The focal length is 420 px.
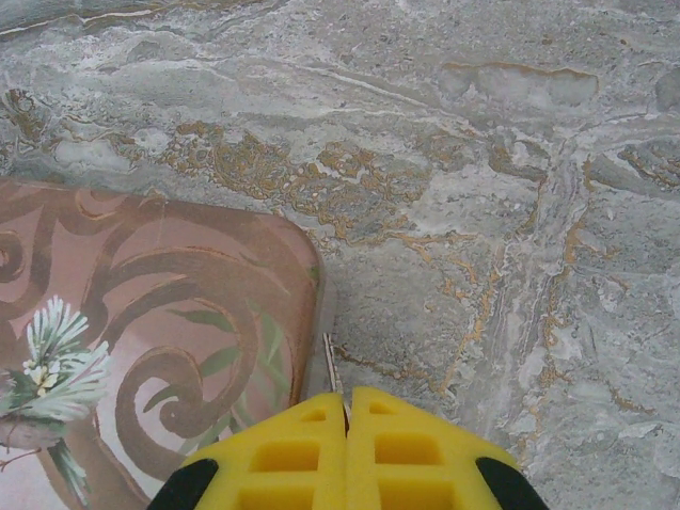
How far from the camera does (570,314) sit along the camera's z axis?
0.553 ft

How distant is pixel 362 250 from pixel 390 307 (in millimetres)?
27

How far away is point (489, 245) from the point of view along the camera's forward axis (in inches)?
6.91

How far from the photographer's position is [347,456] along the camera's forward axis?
6.4cm

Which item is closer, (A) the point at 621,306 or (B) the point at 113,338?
(B) the point at 113,338

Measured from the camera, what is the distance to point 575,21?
0.188m

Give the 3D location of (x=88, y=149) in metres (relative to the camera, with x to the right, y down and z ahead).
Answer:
(-0.120, -0.050, 0.197)

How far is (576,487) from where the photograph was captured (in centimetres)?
15.8

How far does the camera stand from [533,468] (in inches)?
6.31

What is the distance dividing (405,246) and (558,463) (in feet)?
0.340

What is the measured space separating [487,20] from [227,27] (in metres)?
0.124

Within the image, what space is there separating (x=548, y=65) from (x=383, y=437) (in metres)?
0.185

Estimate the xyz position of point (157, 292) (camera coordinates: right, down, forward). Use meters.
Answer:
(-0.051, 0.011, 0.116)

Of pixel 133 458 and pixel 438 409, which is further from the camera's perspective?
pixel 438 409

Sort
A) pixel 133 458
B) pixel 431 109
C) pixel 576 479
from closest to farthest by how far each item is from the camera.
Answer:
pixel 133 458, pixel 576 479, pixel 431 109

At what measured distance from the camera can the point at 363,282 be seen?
177 millimetres

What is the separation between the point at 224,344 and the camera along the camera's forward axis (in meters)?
0.111

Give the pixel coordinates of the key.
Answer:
(332, 366)
